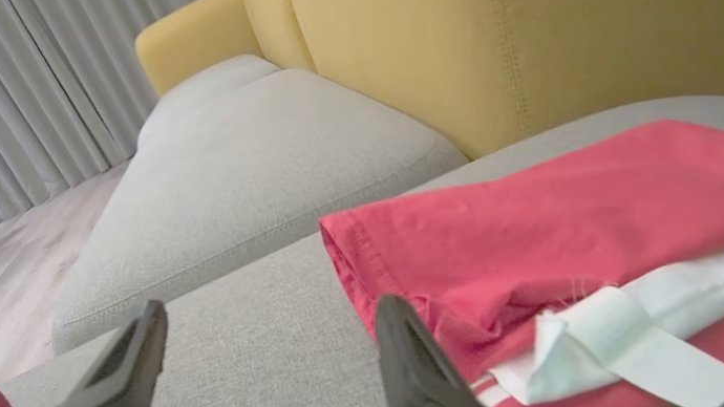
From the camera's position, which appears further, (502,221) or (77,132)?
(77,132)

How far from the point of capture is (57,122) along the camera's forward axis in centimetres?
323.3

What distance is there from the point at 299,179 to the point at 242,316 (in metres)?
0.31

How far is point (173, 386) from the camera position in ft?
0.91

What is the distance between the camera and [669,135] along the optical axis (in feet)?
1.02

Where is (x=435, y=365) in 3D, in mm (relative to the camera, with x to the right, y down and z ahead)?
(13, 28, 89)

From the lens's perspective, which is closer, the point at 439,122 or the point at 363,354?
the point at 363,354

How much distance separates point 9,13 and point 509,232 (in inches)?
146.61

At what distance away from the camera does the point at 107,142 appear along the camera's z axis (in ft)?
11.02

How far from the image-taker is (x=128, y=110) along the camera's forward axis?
3.35 m

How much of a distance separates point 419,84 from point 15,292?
184.9 cm

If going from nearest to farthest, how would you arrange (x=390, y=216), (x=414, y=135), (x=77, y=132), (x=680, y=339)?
(x=680, y=339), (x=390, y=216), (x=414, y=135), (x=77, y=132)

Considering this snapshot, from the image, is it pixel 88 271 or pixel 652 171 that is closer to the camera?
pixel 652 171

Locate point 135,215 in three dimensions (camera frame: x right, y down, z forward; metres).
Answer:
(-0.325, 0.014, 0.713)

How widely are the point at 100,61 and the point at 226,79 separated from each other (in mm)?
1799

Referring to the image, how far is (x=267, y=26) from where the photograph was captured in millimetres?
2013

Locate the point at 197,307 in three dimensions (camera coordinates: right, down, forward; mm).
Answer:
(-124, 79, 375)

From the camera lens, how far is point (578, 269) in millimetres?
226

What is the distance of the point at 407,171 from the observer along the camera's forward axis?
1.993ft

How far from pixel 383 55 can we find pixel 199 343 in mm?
641

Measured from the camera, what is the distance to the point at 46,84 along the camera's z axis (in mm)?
3156

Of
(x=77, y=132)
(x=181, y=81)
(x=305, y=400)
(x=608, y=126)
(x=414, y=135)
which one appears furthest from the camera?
(x=77, y=132)

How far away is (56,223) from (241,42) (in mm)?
1367
